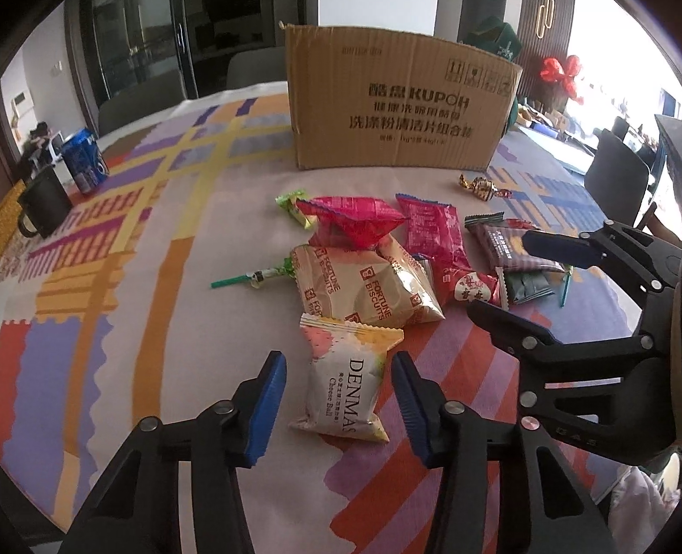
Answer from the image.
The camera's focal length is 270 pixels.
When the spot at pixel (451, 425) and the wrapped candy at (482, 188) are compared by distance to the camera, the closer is the spot at pixel (451, 425).
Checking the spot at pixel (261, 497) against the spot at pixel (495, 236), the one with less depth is the spot at pixel (261, 497).
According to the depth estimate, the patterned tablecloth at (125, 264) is 183 mm from the camera.
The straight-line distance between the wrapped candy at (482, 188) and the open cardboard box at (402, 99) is 118 mm.
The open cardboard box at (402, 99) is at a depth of 198 mm.
